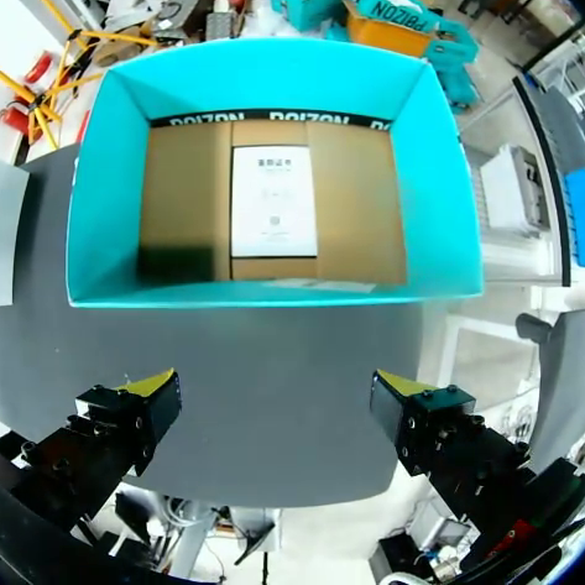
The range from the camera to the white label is 0.344 metres.
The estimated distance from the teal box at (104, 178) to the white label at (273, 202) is 0.223 metres.
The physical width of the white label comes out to 0.112 metres.
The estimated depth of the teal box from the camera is 0.237 metres.
